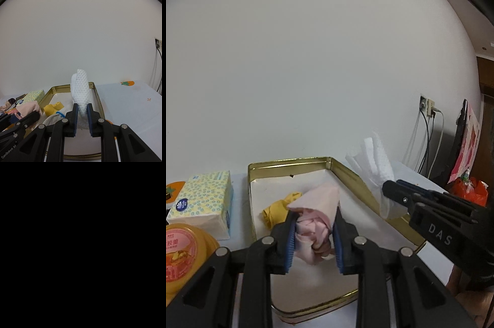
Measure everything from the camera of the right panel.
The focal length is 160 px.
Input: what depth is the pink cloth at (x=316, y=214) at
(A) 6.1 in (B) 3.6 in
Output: B
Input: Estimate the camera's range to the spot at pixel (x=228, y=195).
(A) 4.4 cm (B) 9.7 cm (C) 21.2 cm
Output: C
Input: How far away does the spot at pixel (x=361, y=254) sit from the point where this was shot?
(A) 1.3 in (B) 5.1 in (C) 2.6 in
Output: C
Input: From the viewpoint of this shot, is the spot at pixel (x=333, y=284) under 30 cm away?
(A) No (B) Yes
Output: B
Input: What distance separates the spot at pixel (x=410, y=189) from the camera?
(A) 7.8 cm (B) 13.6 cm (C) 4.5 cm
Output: B
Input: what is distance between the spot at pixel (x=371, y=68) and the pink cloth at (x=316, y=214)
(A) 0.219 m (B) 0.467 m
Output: B
